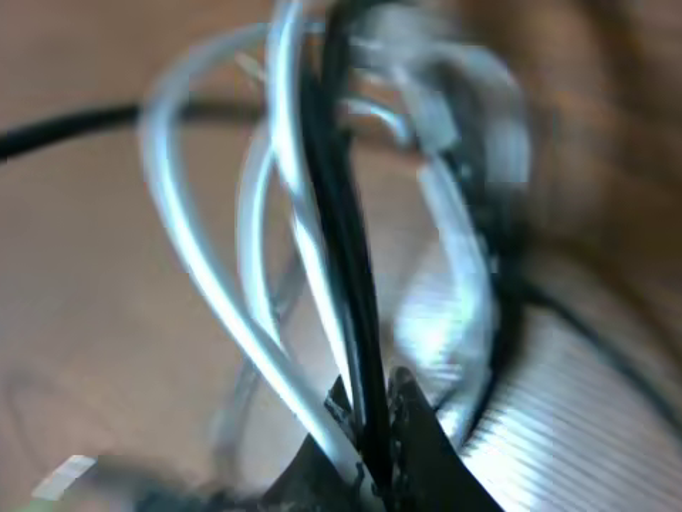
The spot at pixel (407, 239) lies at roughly 15.0 cm from the camera.
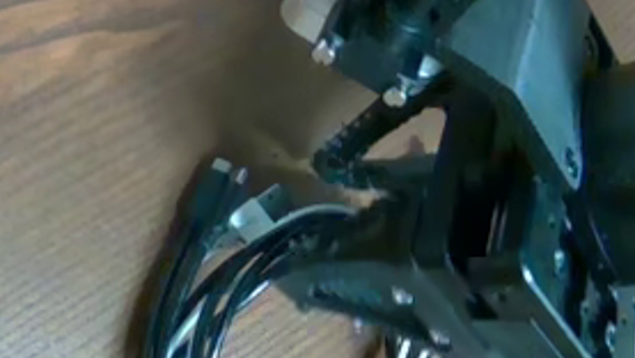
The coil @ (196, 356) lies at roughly 25.9 cm from the camera.
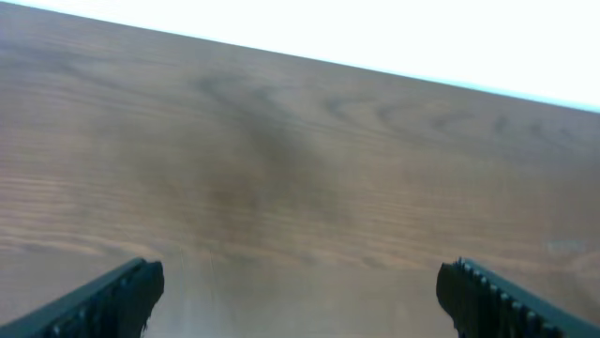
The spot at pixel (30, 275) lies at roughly 30.7 cm from the camera.
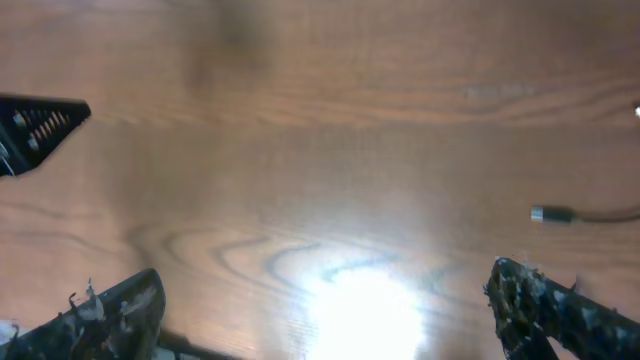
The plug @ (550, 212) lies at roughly 38.8 cm from the camera.
